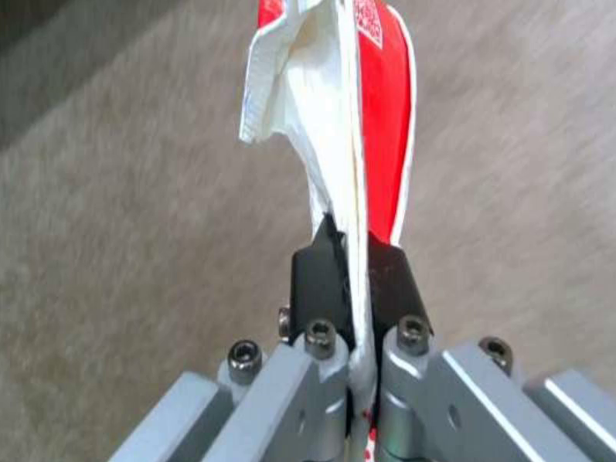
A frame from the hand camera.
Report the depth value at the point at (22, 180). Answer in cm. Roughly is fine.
About 42 cm.
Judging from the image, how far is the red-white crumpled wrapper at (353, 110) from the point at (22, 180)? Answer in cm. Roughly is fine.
About 45 cm.
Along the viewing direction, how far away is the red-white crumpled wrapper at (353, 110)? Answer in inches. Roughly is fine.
About 4 in.
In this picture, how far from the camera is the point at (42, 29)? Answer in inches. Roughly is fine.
About 20 in.
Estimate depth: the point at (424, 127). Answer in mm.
About 387 mm.
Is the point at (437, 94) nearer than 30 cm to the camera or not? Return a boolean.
False
